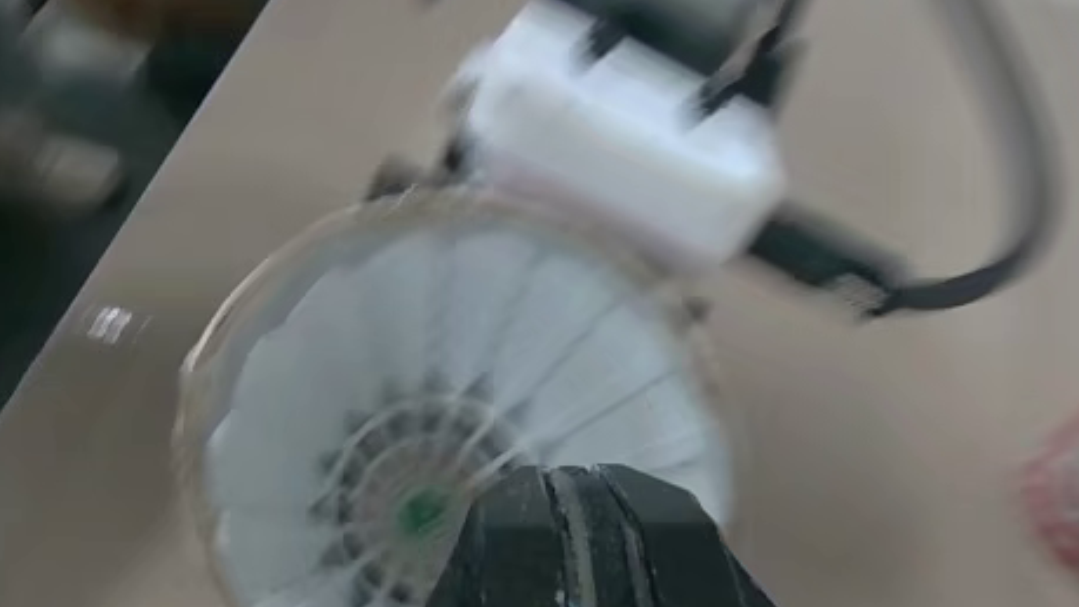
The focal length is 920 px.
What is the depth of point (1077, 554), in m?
0.279
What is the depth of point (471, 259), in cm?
12.7
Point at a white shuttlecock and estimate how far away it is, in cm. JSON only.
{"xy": [438, 339], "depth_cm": 13.5}
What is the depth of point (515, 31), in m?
0.144
